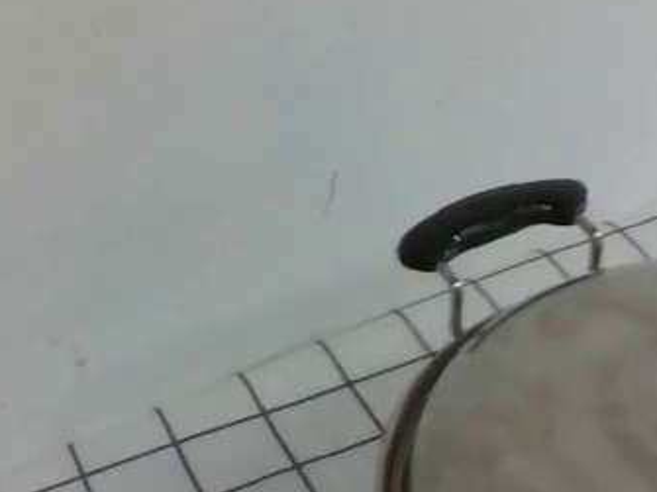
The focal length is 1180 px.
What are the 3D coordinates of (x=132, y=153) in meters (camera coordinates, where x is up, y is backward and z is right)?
(0.041, -0.529, -0.088)

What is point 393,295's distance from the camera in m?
0.673

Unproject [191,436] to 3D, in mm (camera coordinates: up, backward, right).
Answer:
(-98, -599, -70)

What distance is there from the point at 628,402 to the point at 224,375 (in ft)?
0.999

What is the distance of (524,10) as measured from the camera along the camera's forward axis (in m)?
0.604

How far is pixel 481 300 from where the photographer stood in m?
0.681

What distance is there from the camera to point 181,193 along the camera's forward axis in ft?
1.820

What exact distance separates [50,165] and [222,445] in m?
0.173

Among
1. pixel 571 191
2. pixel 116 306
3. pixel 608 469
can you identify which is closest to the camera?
pixel 608 469

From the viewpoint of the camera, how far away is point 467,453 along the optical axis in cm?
37.3

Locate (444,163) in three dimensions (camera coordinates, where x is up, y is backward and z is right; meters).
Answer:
(0.043, -0.633, 0.061)

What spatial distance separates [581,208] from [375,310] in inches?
8.49

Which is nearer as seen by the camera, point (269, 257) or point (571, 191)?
point (571, 191)

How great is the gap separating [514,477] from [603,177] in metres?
0.375

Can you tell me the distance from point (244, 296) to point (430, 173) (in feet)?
0.387

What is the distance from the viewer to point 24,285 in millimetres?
536

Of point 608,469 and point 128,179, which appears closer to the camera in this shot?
point 608,469

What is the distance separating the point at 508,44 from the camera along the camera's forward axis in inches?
24.04

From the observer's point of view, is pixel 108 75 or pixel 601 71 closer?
pixel 108 75

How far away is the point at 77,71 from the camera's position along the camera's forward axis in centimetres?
49.5

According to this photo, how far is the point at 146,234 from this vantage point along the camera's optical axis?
55.7cm

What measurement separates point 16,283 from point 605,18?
0.330 metres

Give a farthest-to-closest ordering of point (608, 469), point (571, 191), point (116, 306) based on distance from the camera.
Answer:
point (116, 306)
point (571, 191)
point (608, 469)
